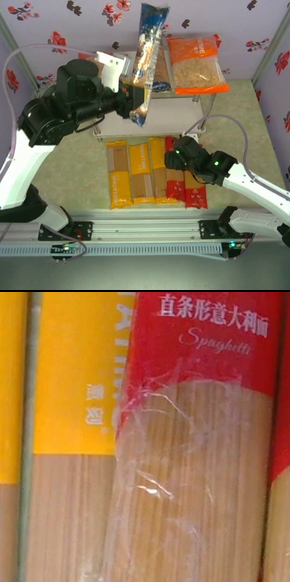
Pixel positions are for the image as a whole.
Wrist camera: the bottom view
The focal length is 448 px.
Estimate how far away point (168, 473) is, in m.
0.21
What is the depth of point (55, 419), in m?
0.25
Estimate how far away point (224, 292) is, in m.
0.23
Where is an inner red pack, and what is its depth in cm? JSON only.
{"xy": [194, 441], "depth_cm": 21.2}
